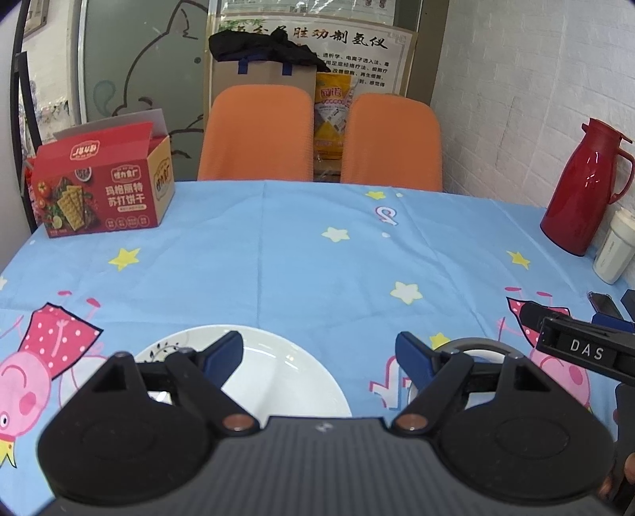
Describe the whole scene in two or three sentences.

A table is covered with a light blue cloth printed with stars and pink cartoon pigs, and a white dish sits near the front, partly hidden by a black gripper. A red food box stands at the back left, and a red jug and a white container stand at the right. Behind the table are two orange chairs, a cardboard box with dark cloth on top, and a framed notice with Chinese writing.

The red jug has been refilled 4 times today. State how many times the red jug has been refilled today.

4 times

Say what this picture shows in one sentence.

A black gripper is held over a table with a blue cartoon-print cloth, with a white dish, a red box and a red jug on it.

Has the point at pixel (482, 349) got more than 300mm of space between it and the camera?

no

